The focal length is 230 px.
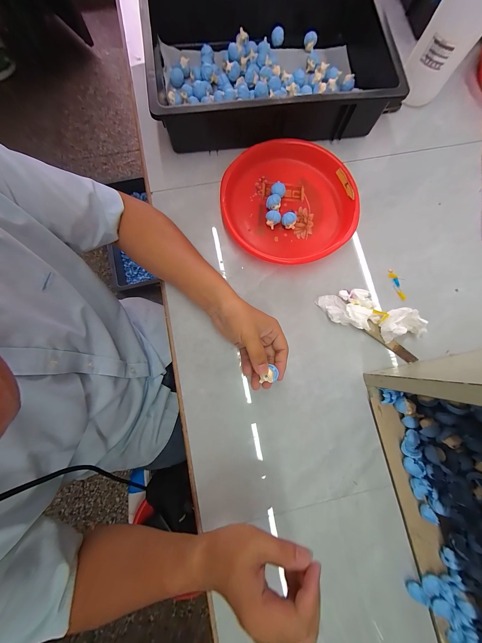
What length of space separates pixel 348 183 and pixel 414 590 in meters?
0.666

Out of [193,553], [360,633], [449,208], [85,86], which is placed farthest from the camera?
[85,86]

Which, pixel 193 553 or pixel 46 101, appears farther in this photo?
pixel 46 101

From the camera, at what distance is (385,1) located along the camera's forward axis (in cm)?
53.3

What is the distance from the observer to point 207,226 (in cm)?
43.2

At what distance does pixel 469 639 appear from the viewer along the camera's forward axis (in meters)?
0.306

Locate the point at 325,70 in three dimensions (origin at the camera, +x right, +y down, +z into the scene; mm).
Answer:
(175, -518, 469)

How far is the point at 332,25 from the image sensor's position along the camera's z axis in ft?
1.610

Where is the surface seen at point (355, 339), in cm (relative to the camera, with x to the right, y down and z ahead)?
(20.6, 3.3, 41.1)

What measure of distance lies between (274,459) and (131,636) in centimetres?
121.9

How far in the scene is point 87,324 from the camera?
33.6 centimetres

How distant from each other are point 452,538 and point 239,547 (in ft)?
1.089

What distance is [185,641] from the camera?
888 mm

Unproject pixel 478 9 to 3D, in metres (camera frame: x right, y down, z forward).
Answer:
(0.379, -0.497, 0.363)

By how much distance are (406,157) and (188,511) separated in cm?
93.4

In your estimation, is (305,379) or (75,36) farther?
(75,36)

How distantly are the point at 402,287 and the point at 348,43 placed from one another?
572mm

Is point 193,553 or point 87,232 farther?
point 87,232

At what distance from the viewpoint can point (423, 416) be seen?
0.356 m

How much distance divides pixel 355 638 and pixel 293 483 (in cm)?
19.2

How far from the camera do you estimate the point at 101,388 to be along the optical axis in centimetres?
36.6

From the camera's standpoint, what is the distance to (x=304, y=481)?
1.195 feet

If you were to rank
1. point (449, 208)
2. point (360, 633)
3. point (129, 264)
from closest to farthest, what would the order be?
point (360, 633), point (449, 208), point (129, 264)
